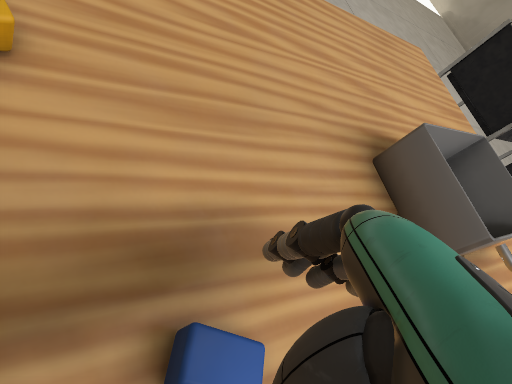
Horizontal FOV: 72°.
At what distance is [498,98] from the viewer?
7.227ft

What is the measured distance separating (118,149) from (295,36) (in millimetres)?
367

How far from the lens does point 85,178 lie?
233mm

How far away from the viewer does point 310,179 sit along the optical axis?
0.372 m

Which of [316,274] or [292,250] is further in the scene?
[316,274]

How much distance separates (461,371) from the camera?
0.225ft

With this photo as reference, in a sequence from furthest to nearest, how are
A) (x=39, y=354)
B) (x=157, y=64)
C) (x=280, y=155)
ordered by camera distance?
(x=280, y=155), (x=157, y=64), (x=39, y=354)

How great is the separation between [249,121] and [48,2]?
0.196 m

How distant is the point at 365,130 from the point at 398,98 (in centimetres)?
19.2

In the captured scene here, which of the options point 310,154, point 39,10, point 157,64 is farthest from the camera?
point 310,154

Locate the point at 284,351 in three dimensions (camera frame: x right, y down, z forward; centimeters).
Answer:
(2.0, 11.4, 25.4)

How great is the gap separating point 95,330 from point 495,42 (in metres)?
2.751

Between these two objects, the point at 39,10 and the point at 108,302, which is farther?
the point at 39,10

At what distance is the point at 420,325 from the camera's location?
8.0 cm

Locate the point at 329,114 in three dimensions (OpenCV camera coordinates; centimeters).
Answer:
(9.6, -10.1, 46.5)

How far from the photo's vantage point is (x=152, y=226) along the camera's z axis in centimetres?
24.3

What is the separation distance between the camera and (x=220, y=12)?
435mm

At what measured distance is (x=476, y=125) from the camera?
4.246m

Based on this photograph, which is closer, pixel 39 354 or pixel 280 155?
pixel 39 354

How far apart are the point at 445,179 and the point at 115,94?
1.135 ft

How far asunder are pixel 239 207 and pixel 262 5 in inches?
13.96

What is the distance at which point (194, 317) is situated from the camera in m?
0.229

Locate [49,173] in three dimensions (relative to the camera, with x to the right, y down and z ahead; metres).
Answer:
(-0.129, -0.012, 0.221)
